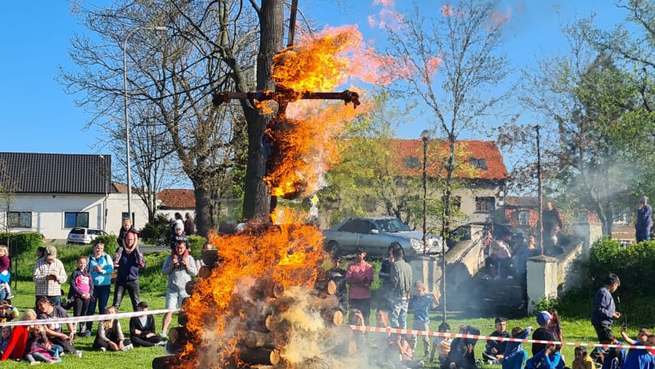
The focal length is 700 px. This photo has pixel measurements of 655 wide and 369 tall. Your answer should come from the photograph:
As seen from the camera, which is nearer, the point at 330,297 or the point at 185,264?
the point at 330,297

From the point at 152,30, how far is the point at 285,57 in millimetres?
10163

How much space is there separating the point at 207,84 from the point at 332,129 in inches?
375

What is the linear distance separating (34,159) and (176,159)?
41875 millimetres

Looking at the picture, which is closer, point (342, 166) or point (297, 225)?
point (297, 225)

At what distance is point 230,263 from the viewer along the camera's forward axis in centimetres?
692

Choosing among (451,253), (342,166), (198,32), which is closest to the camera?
(198,32)

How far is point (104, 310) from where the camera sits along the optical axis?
526 inches

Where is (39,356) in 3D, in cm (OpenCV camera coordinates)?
(-461, 275, 1122)

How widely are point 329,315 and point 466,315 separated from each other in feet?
37.3

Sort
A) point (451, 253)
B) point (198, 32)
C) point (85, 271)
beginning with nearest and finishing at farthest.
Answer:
point (85, 271)
point (198, 32)
point (451, 253)

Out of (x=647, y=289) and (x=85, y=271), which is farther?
(x=647, y=289)

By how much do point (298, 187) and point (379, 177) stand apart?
26445 millimetres

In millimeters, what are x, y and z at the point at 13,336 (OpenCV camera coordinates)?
(-5080, 2454, 11345)

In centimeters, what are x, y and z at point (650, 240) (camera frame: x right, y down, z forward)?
(892, 154, 1946)

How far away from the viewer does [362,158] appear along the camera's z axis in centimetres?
3348

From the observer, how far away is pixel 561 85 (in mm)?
28963

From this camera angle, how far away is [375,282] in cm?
2166

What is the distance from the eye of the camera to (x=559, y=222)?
21.9m

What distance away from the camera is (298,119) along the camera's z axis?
7.38 m

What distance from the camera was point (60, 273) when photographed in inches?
523

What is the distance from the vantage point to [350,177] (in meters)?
33.6

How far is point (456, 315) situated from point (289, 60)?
11827 millimetres
